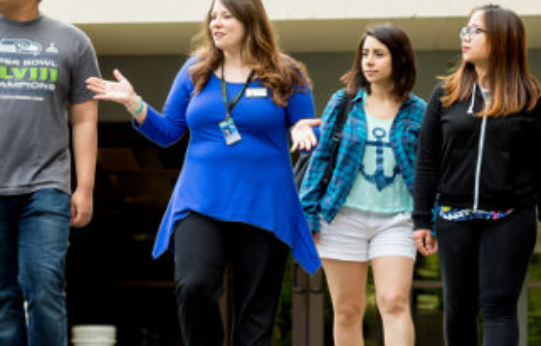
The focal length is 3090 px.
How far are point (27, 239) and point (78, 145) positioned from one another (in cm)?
54

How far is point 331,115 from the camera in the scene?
13857 mm

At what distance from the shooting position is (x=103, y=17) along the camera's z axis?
97.4ft

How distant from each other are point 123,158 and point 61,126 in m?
22.7

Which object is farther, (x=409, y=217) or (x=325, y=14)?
(x=325, y=14)

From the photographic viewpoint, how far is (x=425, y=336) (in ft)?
112

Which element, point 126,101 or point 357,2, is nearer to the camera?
point 126,101

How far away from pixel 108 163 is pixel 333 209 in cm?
2166

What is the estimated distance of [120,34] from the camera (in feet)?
102

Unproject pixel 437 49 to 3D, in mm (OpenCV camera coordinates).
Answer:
(1808, -1336, 33400)

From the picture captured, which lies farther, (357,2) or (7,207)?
(357,2)

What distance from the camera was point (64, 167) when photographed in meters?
12.4

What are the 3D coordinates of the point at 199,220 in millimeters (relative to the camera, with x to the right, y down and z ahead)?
(-286, 191, 12364)

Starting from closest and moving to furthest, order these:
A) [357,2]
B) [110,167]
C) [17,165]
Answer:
[17,165]
[357,2]
[110,167]

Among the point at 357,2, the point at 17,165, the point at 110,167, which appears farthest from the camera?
the point at 110,167

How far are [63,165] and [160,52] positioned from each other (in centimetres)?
2108

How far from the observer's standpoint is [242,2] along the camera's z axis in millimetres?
12699

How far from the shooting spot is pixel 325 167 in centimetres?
1364

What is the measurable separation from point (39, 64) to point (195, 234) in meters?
0.92

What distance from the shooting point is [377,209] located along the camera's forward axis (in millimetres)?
13594

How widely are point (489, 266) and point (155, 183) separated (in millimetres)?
22383

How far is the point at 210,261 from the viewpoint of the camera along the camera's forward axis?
40.4 ft

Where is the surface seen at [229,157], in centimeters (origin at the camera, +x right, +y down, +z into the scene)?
(-17, -6, 1245)
